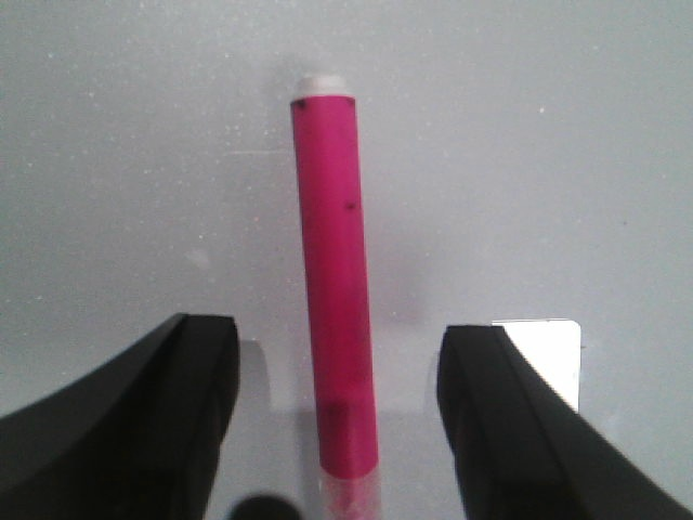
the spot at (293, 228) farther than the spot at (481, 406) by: 5.4 centimetres
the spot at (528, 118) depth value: 14.1 centimetres
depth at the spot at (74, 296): 13.7 centimetres
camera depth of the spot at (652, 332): 15.0 centimetres
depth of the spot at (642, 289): 14.8 centimetres
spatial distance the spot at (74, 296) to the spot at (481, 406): 10.6 centimetres
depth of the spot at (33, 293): 13.7 centimetres
